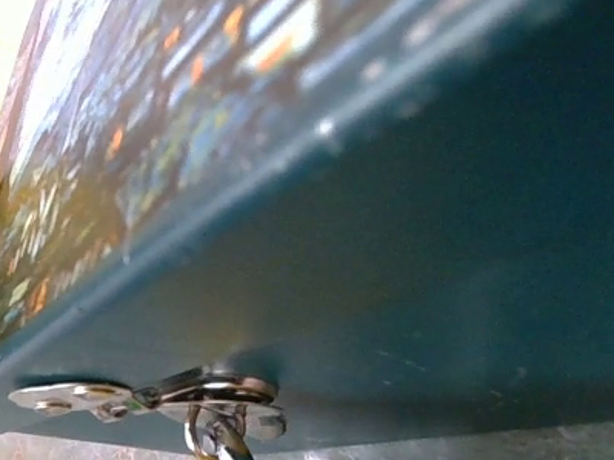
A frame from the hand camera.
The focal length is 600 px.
Could you estimate how far point (570, 260) is from the camera? Give it in inches. Leave out the unit. 1.9
How far into the scene is point (246, 420), counting from the camera? Give it in inches. Leave out the unit. 3.4
Which of point (328, 86) and point (103, 376) is at the front, depth-wise? point (328, 86)
dist point (246, 420) to point (328, 86)? Give it in inches. Leave out the unit. 2.5
